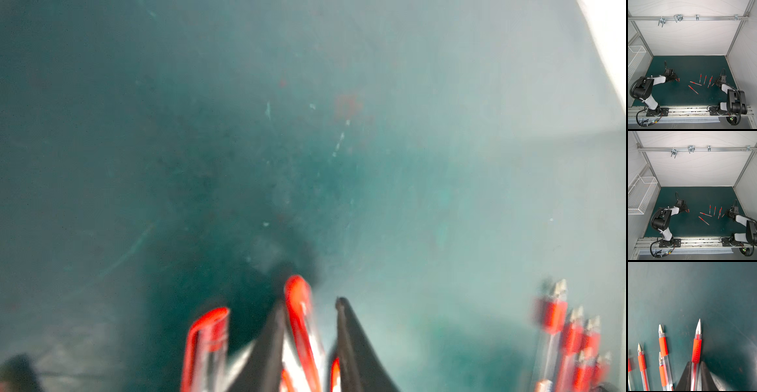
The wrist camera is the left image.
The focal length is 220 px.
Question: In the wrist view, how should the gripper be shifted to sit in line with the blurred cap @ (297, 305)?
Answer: 0.5 centimetres left and 0.2 centimetres up should do it.

